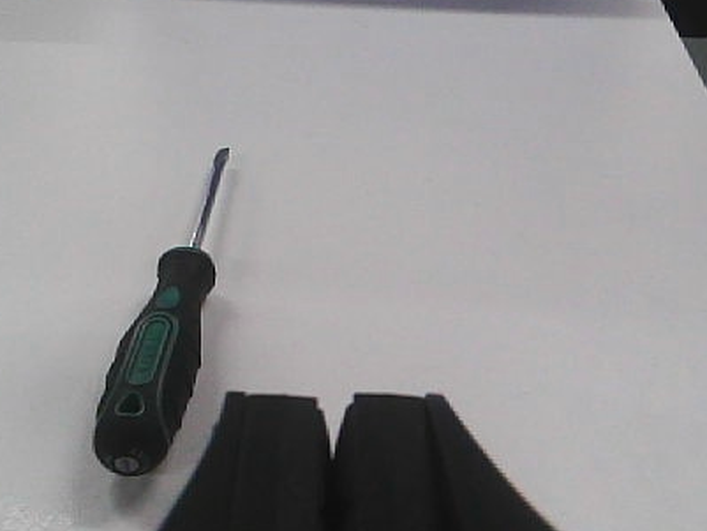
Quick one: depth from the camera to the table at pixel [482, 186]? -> 0.461 m
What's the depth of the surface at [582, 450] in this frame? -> 0.328 m
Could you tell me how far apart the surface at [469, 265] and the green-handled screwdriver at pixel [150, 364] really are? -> 0.162 m
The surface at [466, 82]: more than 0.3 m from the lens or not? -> Yes
